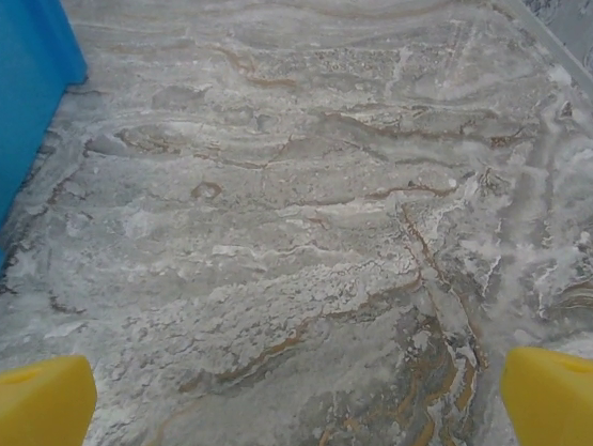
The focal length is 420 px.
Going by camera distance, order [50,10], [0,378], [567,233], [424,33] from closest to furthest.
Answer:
[0,378]
[567,233]
[50,10]
[424,33]

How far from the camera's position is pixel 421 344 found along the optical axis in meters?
0.16

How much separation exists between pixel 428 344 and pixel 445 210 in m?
0.07

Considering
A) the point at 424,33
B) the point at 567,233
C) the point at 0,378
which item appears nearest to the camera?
the point at 0,378

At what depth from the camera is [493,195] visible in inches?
8.15

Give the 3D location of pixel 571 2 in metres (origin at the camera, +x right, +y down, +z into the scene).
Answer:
(0.231, -0.185, 0.345)

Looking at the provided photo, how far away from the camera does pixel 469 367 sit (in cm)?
15.9

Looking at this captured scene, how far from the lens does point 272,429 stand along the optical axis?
14.7 centimetres

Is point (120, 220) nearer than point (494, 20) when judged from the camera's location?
Yes

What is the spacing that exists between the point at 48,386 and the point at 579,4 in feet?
1.43

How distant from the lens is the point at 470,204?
20.3 cm

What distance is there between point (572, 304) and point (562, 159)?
8.7 cm

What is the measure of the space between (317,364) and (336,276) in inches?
1.51

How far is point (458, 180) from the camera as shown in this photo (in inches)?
8.36

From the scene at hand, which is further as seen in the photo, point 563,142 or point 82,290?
point 563,142

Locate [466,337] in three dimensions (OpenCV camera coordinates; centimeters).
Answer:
(6.7, 4.5, 16.6)

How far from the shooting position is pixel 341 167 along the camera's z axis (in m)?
0.22

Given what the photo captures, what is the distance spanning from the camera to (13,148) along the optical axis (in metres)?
0.20

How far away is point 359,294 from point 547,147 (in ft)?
0.46

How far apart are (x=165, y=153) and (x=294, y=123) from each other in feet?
0.24

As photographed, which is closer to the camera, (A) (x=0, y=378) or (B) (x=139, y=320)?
(A) (x=0, y=378)

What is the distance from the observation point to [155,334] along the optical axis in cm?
16.6

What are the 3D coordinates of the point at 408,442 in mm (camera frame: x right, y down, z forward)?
(39, 76, 145)
